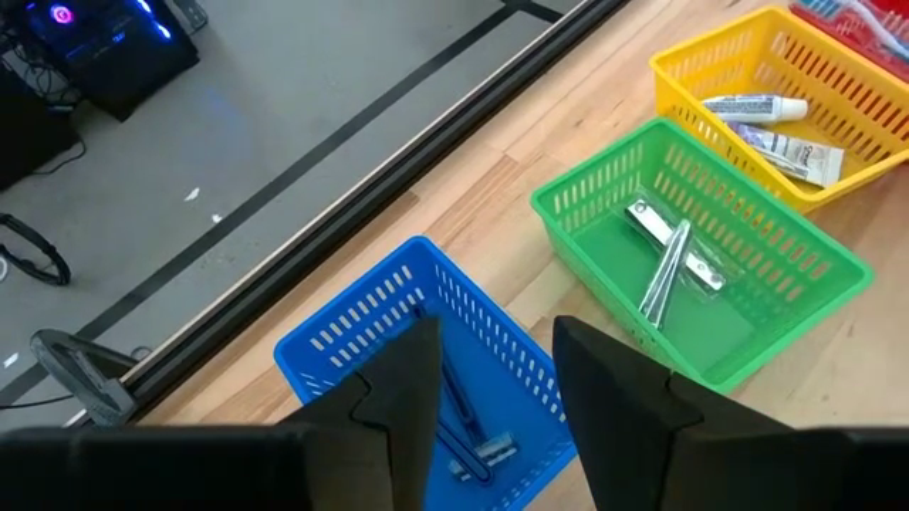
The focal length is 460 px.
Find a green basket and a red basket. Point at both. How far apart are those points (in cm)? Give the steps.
Green basket: pixel (797, 276), depth ≈ 26.7 cm
Red basket: pixel (841, 23), depth ≈ 32.3 cm
Gap in the image plane ≈ 19.2 cm
Depth gap = 32.3 − 26.7 = 5.6 cm
Distance = √(gap in the image plane² + depth gap²) = √(19.2² + 5.6²) = 20.0 cm
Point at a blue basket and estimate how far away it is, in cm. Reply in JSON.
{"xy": [503, 366], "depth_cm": 29.0}
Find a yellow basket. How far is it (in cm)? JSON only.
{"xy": [769, 54], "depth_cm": 35.6}
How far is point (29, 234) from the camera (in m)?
1.304
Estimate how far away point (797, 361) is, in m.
0.270
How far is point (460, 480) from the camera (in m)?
0.262
